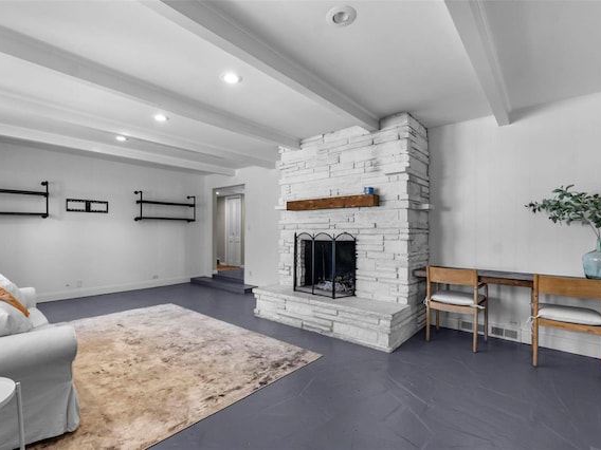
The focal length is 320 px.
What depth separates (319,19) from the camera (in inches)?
78.8

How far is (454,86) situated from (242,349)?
3.26 m

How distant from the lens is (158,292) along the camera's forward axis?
20.6 ft

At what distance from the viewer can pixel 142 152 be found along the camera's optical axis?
5.40m

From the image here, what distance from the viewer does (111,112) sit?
3.53 m

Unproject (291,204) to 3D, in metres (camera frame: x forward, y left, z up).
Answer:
(4.52, 0.13, 0.29)

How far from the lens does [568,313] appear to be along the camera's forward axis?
268 cm

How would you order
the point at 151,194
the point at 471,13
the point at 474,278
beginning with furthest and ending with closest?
the point at 151,194 → the point at 474,278 → the point at 471,13

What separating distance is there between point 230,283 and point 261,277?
2.52 ft

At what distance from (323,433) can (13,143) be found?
5941 millimetres

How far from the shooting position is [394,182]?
3.70 meters

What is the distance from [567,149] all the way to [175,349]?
4485 millimetres

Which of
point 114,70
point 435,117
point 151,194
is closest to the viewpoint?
point 114,70

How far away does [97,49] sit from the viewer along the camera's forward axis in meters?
2.30

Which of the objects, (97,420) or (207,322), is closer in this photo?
(97,420)

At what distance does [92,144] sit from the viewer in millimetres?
4804

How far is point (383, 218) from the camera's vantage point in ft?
12.5

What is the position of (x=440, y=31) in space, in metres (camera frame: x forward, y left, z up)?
(2.13, -0.93, 1.29)

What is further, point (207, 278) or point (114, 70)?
point (207, 278)

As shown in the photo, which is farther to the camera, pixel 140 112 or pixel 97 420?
pixel 140 112

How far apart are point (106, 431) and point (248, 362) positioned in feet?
3.94

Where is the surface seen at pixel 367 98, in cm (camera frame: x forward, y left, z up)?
(323, -68, 127)

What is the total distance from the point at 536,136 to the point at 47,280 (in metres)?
7.28
